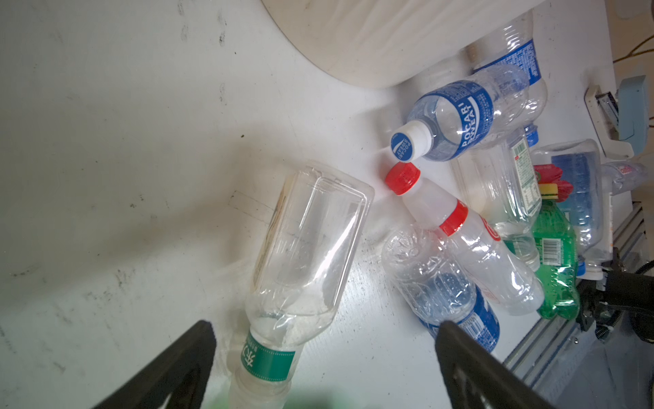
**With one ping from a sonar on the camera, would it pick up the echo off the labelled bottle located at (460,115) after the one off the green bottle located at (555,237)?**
no

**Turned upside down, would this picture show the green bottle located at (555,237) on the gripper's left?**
yes

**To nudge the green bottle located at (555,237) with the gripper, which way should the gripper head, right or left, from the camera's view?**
right

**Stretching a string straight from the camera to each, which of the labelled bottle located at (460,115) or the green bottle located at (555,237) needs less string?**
the labelled bottle

